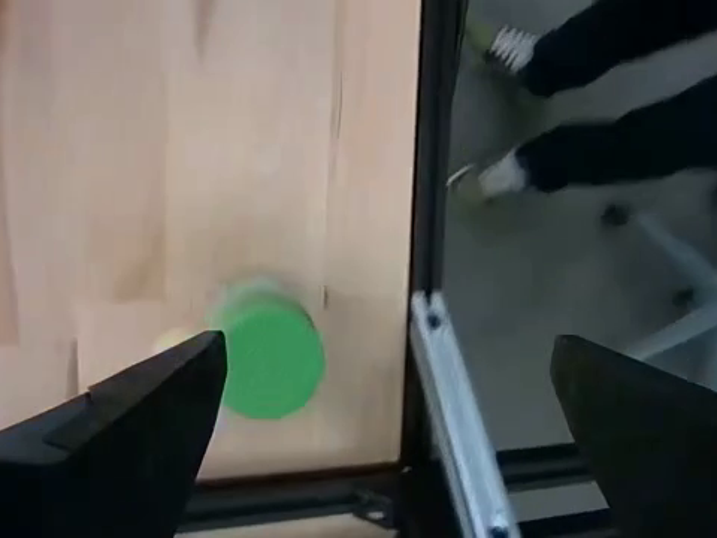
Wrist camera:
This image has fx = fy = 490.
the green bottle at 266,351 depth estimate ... 0.19 m
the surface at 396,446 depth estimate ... 0.32 m
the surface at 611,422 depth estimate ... 0.09 m
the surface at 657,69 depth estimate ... 1.13 m
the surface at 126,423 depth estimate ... 0.07 m
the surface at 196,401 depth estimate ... 0.09 m
